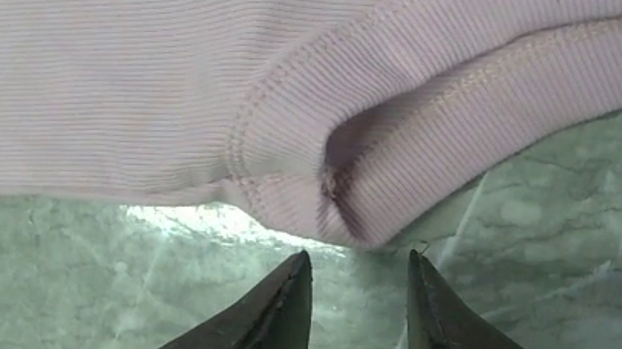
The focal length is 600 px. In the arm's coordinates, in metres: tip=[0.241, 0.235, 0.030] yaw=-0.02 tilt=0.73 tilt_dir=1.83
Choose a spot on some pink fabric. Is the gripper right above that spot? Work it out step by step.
Pink fabric: pixel (299, 28)
Going straight down, the gripper lands at: (376, 251)
Error right in the image ≈ -0.021 m
Error up in the image ≈ 0.061 m
Image right, in the arm's axes = (cos(yaw), sin(yaw)) = (cos(-0.02), sin(-0.02)) = (1.000, -0.020)
Image up, in the arm's axes = (-sin(yaw), cos(yaw)) = (0.020, 1.000)
Move = error right * image right + error up * image up = -0.021 * (1.000, -0.020) + 0.061 * (0.020, 1.000) = (-0.020, 0.061) m
New position = tip + move = (0.241, 0.235) + (-0.020, 0.061) = (0.221, 0.296) m
Distance to move = sqrt((-0.020)^2 + 0.061^2) = 0.064 m
Lined up (within 0.02 m)? 0.064 >= 0.02, so no
